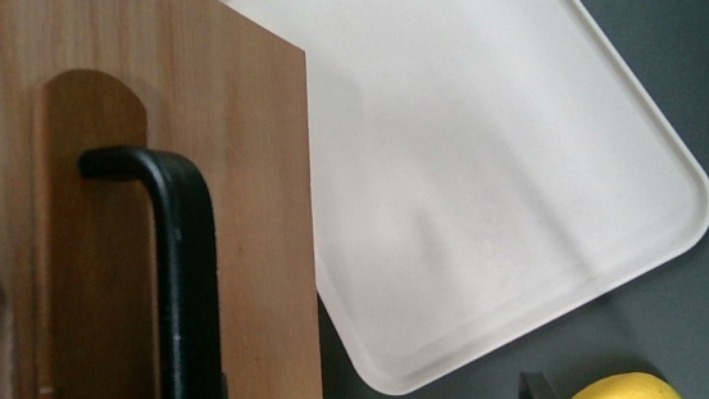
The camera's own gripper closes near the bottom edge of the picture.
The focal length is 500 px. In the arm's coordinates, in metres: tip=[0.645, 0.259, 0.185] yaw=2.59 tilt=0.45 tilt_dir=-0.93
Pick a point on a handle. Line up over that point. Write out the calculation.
Handle: at (190, 327)
Spot straight below the gripper: (507, 295)
Error right in the picture: about -0.014 m
Error up in the picture: about 0.027 m (measured parallel to the ground, though from here the point appears below the landing spot)
Picture right, in the arm's axes = (cos(yaw), sin(yaw)) = (cos(2.59), sin(2.59)) = (-0.852, 0.524)
Picture up, in the arm's axes = (-sin(yaw), cos(yaw)) = (-0.524, -0.852)
Move = error right * picture right + error up * picture up = -0.014 * (-0.852, 0.524) + 0.027 * (-0.524, -0.852) = (-0.002, -0.030) m
New position = tip + move = (0.645, 0.259) + (-0.002, -0.030) = (0.643, 0.229) m
Distance to move = sqrt((-0.002)^2 + (-0.030)^2) = 0.030 m
Lined up to begin with (within 0.02 m)? 0.030 >= 0.02, so no
